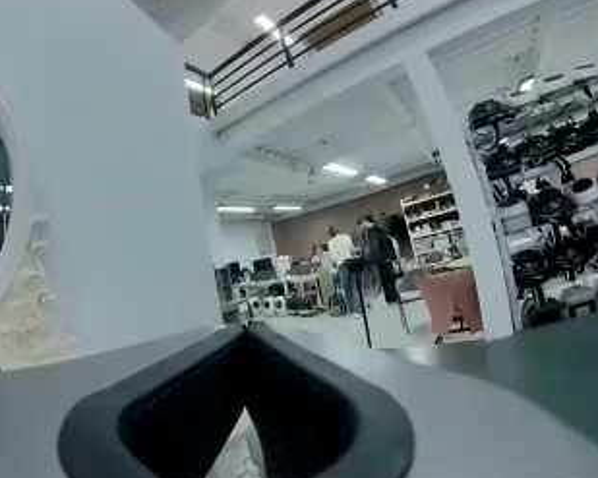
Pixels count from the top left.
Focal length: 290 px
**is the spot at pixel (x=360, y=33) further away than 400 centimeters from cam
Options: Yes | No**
No

